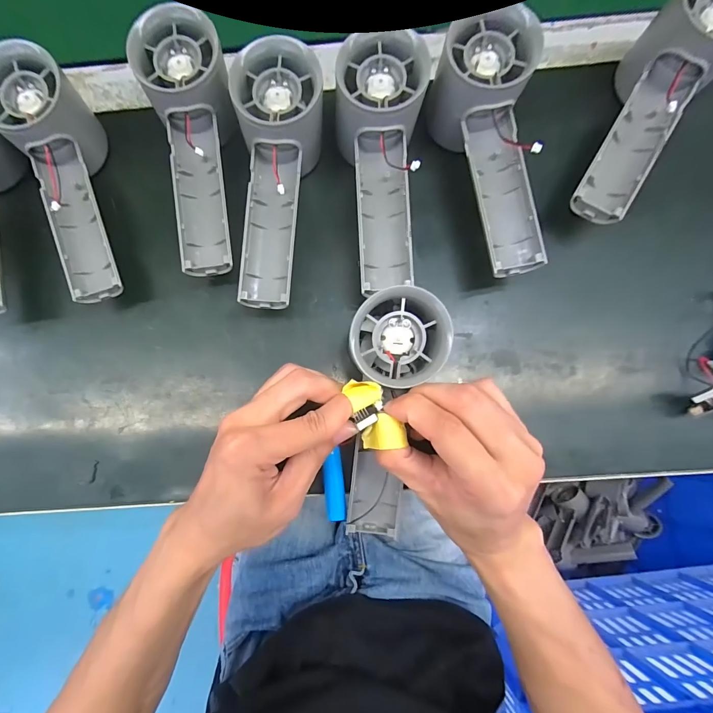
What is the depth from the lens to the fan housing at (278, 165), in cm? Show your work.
Edge pixels: (275, 35), (275, 309)
Physical span parallel to the image plane ≈ 18.6 cm
Span in pixels = 309 - 35 = 274 px
Focal length ≈ 360 px
Distance from the camera = focal length * physical span / span in pixels = 360 * 18.6 / 274 = 24.4 cm
